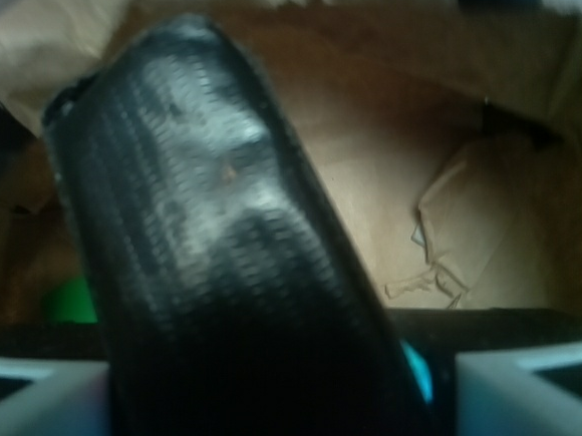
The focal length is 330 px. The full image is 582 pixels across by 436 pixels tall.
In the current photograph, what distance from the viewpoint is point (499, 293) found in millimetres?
160

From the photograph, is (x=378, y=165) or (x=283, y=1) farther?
(x=378, y=165)

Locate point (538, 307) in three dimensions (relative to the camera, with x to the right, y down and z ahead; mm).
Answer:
(122, 44, 160)

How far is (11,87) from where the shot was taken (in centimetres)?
7.5

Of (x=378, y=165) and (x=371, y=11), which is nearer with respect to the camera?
(x=371, y=11)

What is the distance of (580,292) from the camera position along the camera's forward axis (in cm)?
15.4

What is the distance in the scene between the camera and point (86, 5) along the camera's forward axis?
0.08 metres

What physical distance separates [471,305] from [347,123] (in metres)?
0.11

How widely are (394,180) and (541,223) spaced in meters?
0.07

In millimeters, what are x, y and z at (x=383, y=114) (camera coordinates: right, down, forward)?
(46, -51, 166)

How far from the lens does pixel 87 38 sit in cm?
8.1

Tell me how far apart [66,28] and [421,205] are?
15.6cm

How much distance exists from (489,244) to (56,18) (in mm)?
190

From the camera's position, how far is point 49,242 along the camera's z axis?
147mm

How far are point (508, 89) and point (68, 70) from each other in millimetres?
132

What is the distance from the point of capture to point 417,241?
16.2 centimetres

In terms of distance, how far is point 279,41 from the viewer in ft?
0.41

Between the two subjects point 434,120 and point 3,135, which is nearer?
point 3,135

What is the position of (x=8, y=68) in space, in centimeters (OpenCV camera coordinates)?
(-7.1, -3.8, 7.3)

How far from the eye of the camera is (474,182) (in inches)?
6.56

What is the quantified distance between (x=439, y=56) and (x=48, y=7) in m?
0.11
